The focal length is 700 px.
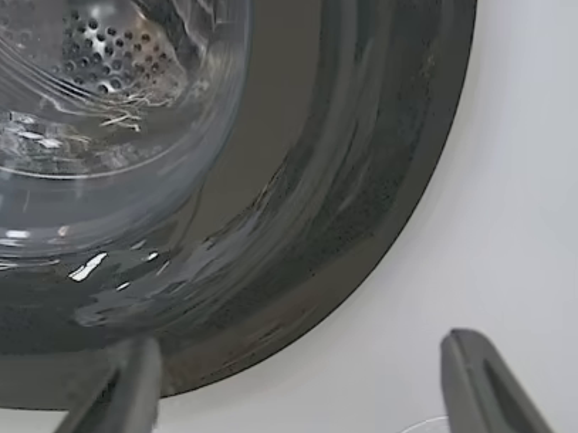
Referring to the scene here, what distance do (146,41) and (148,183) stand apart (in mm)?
78

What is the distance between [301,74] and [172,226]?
12.0 cm

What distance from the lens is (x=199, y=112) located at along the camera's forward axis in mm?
367

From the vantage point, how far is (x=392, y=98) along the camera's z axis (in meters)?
0.314

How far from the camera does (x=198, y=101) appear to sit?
366 millimetres

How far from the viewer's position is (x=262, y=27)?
30.7 centimetres

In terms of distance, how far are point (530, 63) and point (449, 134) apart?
51 millimetres

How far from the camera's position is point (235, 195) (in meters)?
0.358

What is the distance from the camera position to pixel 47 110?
40.2 centimetres

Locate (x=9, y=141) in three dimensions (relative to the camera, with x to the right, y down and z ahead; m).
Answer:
(-0.166, -0.044, 0.412)

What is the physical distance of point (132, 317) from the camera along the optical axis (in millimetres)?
407

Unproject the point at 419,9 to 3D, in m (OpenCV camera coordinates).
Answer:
(0.054, -0.085, 0.289)

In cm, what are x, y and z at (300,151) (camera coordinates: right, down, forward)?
(0.5, -3.1, 33.6)

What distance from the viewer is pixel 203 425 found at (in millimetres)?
497

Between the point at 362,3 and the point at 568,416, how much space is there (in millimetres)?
334

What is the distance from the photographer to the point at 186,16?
0.358 metres

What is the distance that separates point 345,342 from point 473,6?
0.750 ft

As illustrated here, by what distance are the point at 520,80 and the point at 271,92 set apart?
11.9cm
